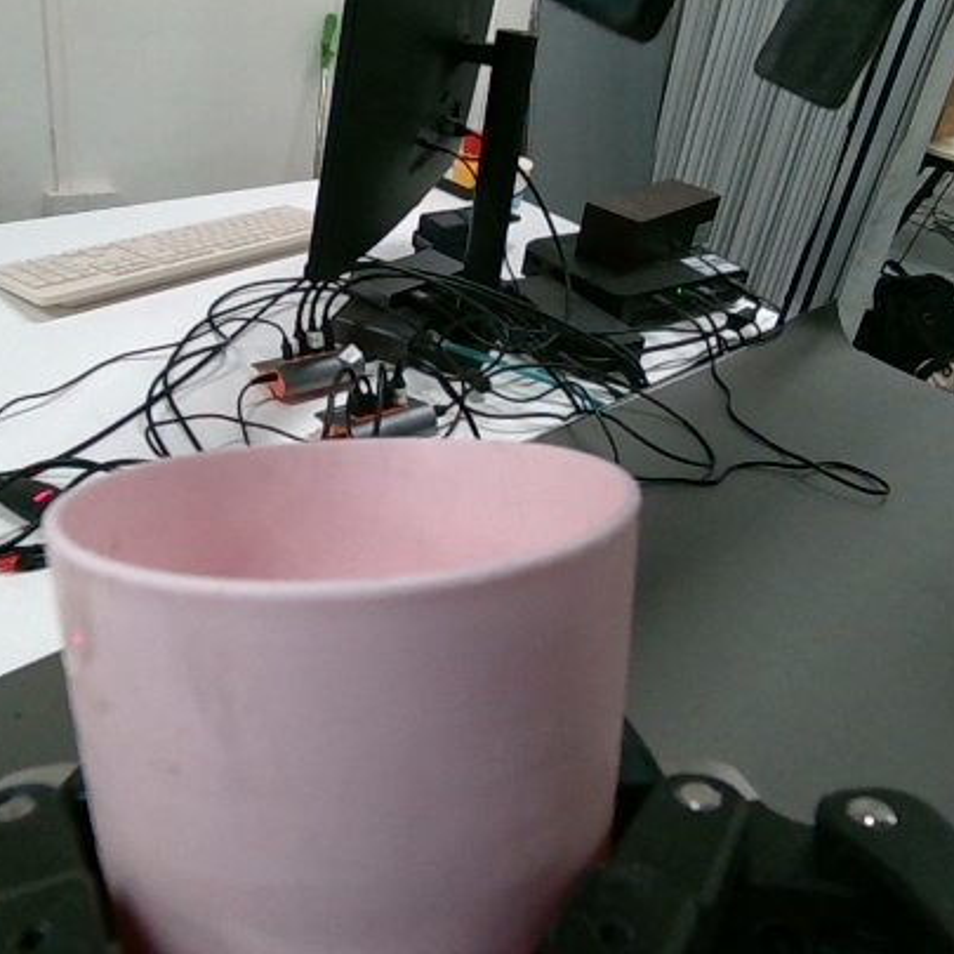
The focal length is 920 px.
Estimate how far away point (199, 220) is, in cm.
124.3
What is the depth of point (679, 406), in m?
0.967
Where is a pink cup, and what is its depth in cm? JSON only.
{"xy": [349, 648], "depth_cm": 8.0}
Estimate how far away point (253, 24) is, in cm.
241.8
